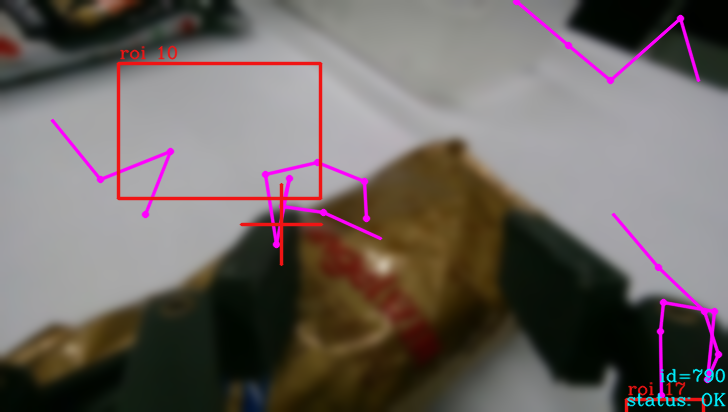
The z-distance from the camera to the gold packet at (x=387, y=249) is twelve centimetres.
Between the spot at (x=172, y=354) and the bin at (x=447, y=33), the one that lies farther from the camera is the bin at (x=447, y=33).
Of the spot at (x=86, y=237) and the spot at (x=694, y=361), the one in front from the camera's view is the spot at (x=694, y=361).
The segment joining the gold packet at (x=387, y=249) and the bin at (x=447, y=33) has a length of fourteen centimetres.
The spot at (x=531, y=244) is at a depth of eight centimetres.
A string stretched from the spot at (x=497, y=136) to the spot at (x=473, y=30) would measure six centimetres.
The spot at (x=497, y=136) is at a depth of twenty-two centimetres.
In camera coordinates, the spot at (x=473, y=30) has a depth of twenty centimetres.
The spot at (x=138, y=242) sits fifteen centimetres from the camera.
